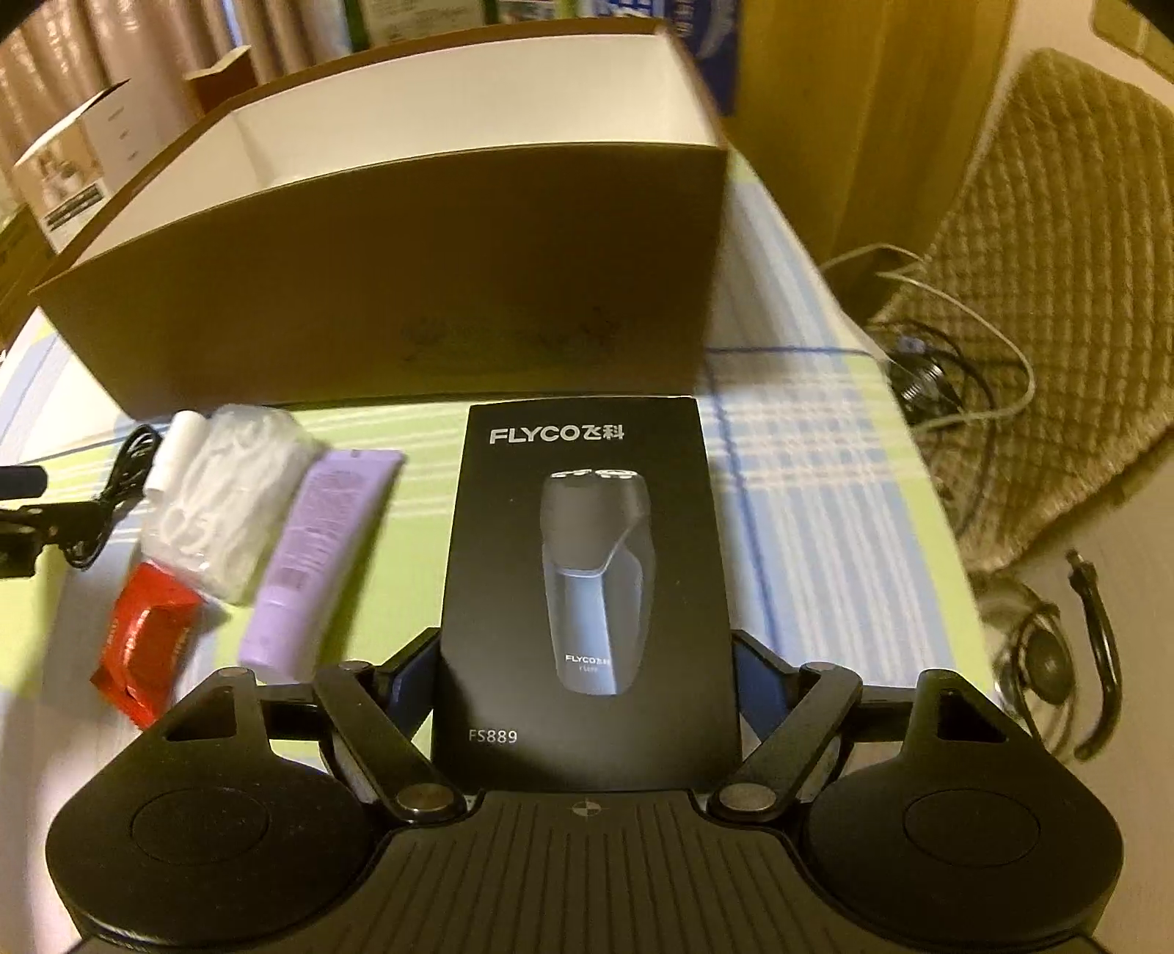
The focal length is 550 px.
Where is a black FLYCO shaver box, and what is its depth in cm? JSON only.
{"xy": [588, 664], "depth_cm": 11.7}
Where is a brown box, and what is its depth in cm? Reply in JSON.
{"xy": [495, 210], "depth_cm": 15.8}
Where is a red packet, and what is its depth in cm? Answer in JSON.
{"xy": [156, 610], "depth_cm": 17.1}
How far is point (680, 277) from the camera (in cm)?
18.1
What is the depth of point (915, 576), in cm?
19.0
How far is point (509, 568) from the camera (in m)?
0.13
